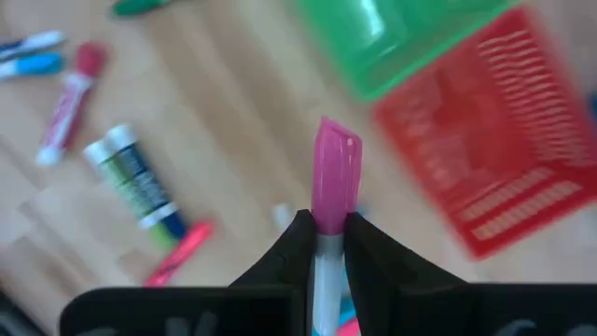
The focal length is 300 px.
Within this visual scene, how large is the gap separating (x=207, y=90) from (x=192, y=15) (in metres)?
0.061

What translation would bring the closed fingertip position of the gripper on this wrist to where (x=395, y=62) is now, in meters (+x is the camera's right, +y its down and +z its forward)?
(0.061, -0.098, 0.114)

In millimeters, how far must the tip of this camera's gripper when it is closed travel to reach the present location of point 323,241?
10

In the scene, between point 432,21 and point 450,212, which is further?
point 450,212

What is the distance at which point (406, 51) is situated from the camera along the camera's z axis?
228 mm

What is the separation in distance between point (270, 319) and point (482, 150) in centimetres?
28.9

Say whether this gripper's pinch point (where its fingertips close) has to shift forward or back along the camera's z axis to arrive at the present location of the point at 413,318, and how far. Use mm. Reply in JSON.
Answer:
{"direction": "back", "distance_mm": 58}

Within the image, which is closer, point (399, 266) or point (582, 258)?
point (399, 266)

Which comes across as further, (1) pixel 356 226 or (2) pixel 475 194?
(2) pixel 475 194

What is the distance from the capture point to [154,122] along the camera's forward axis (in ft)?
0.911

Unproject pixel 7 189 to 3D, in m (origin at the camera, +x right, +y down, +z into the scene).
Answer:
(-0.299, 0.020, 0.307)

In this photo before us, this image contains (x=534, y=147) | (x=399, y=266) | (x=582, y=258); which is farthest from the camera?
(x=582, y=258)

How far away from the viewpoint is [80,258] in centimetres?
32.8

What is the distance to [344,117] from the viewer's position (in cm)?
26.8

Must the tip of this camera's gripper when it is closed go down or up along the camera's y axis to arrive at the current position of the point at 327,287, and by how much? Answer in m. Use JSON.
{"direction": "down", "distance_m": 0.022}

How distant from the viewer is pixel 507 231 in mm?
239

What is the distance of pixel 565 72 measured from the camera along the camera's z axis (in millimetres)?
246

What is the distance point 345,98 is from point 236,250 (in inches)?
7.40

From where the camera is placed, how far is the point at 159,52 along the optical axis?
25.9cm

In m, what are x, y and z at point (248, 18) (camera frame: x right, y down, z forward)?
(-0.042, -0.124, 0.247)

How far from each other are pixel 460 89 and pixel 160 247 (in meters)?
0.327

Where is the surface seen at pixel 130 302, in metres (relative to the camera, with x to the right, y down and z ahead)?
(-0.020, 0.016, 0.035)

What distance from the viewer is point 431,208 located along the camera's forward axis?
28.9 centimetres

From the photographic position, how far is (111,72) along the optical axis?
0.265 meters

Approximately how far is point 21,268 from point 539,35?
0.525 metres

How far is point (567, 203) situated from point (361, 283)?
23.7 centimetres

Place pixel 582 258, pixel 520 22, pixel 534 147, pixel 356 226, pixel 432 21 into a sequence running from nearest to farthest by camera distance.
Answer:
pixel 356 226, pixel 520 22, pixel 432 21, pixel 534 147, pixel 582 258
